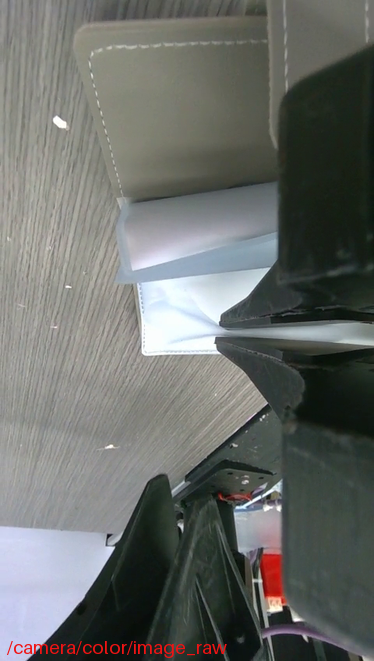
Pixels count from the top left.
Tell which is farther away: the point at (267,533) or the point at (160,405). The point at (267,533).
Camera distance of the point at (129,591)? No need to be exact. Around 0.19 meters.
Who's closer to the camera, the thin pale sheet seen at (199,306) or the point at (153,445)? The thin pale sheet seen at (199,306).
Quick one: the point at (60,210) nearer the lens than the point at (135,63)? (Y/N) N.
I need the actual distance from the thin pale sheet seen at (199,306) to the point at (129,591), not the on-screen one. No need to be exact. Around 0.16 meters.
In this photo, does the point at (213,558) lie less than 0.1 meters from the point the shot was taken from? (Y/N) N.
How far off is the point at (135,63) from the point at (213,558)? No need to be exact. Around 0.22 meters.
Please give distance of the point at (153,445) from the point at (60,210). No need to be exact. Around 0.24 meters.
